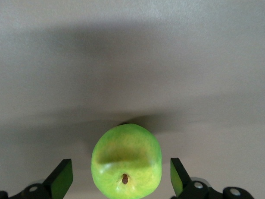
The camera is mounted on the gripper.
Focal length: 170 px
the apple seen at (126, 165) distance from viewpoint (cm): 16.1
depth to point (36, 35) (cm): 17.4
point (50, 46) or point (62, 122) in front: point (50, 46)
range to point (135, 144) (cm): 17.0
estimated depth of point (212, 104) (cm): 20.1
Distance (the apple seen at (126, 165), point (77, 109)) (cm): 9.4
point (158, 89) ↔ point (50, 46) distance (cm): 12.8
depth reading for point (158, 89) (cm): 19.5
